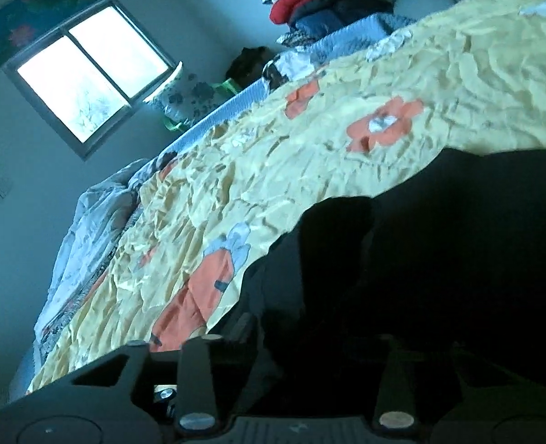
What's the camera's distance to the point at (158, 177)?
98.8 centimetres

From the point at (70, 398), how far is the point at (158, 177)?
99.7 centimetres

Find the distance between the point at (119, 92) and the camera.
221.7 centimetres

